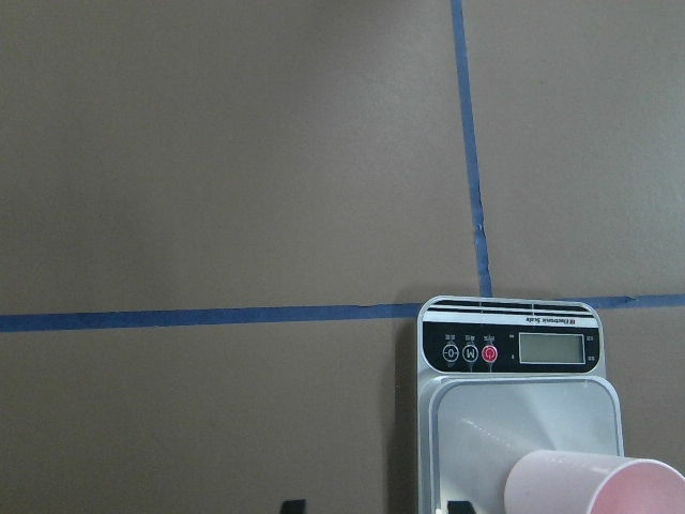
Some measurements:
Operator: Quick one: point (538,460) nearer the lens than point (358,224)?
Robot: Yes
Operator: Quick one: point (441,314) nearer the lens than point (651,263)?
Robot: Yes
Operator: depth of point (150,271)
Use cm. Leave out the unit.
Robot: 31.4
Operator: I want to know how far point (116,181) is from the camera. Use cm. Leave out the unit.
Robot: 31.8
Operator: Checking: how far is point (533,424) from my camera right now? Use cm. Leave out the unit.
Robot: 32.8
